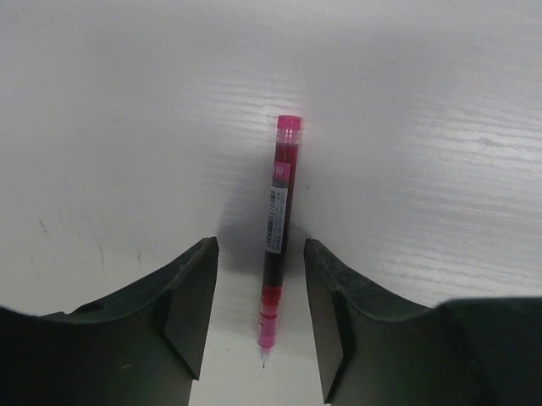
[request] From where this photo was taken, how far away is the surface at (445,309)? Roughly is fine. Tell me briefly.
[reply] It's about 4 cm away.
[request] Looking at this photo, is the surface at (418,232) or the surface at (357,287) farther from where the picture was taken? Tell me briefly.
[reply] The surface at (418,232) is further.
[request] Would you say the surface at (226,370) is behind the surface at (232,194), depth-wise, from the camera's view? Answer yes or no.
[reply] Yes
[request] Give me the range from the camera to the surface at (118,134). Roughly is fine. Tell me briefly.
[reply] Roughly 15 cm.
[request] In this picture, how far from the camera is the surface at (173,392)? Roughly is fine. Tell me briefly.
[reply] That's 9 cm.
